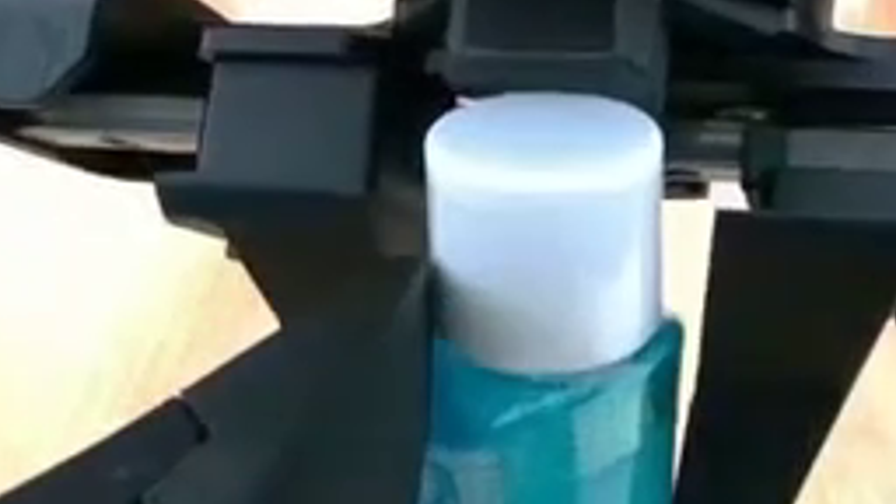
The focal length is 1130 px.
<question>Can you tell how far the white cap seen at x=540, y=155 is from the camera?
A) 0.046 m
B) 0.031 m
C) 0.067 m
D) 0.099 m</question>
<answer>D</answer>
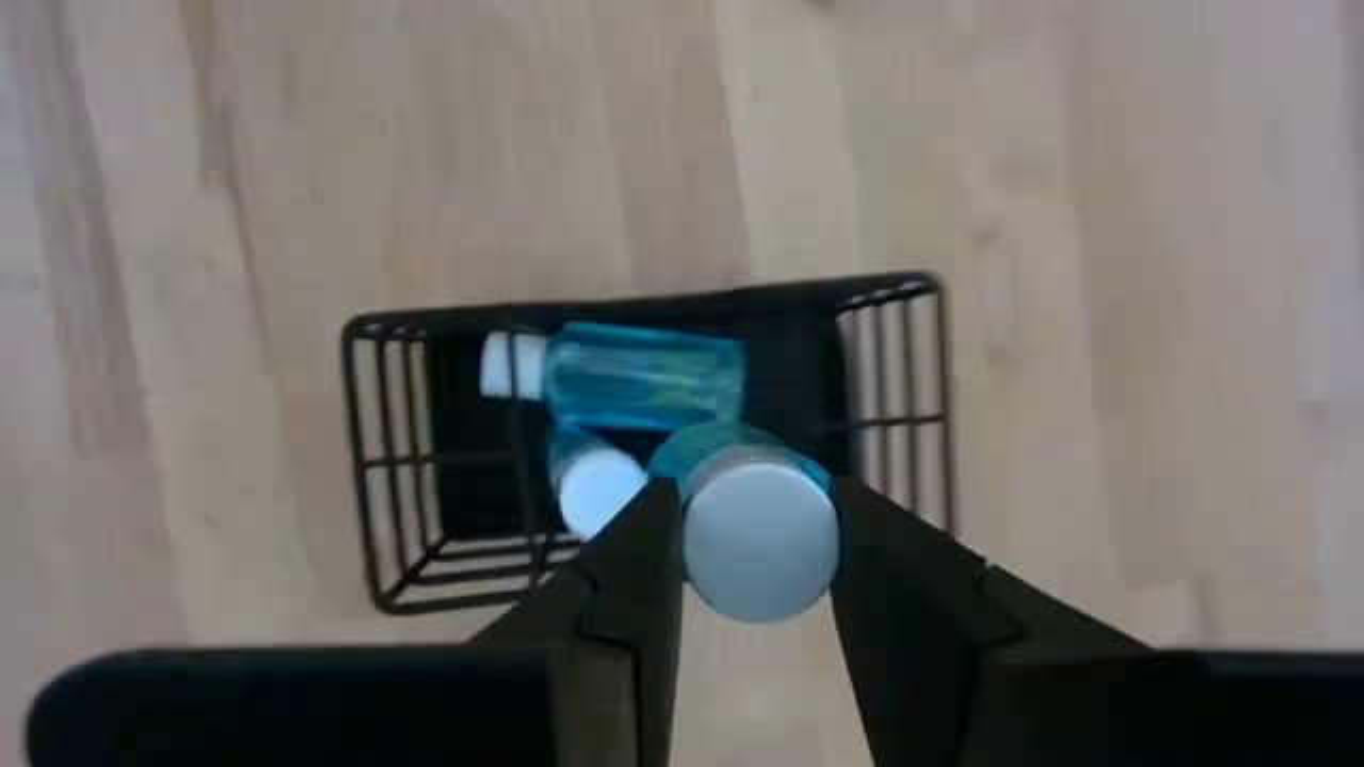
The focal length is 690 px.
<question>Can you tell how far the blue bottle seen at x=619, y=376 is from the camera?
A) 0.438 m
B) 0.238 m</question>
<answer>B</answer>
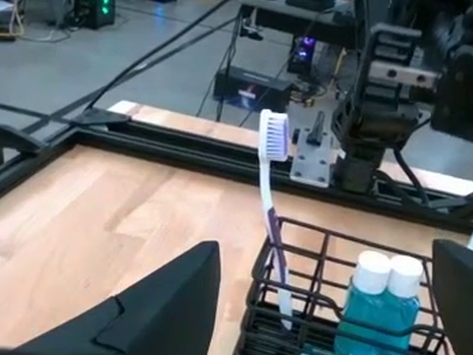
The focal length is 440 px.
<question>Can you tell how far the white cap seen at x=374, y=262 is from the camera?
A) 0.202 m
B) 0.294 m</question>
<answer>B</answer>
